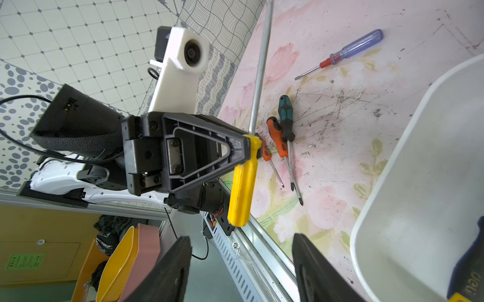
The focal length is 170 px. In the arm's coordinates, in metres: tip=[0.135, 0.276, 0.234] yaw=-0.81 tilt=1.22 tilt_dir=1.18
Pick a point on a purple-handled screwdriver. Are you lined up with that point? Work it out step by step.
Purple-handled screwdriver: at (353, 47)
Spot straight below the gripper: (349, 254)
Gap right in the image ≈ 0.092 m
Gap up in the image ≈ 0.307 m
Image right, in the arm's axes = (cos(yaw), sin(yaw)) = (cos(-0.81), sin(-0.81)) = (0.689, -0.724)
Image up, in the arm's axes = (-sin(yaw), cos(yaw)) = (0.724, 0.689)
Move = gap right × image right + gap up × image up = 0.092 × (0.689, -0.724) + 0.307 × (0.724, 0.689) = (0.286, 0.145) m
Target = tip + move = (0.135, 0.276) + (0.286, 0.145) = (0.421, 0.421) m
Length of the move = √(0.286² + 0.145²) = 0.321 m
Lined up (within 0.02 m)? 0.321 ≥ 0.02, so no
